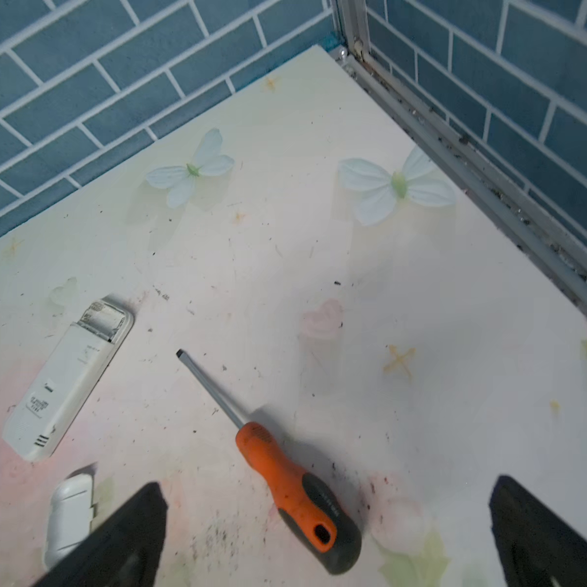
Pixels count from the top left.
aim check on the screwdriver at (298, 493), tolerance 3.9 cm
Answer yes or no.
No.
Going 4.1 cm along the direction the fingers point: short of the screwdriver at (298, 493) still? Answer yes or no.
Yes.
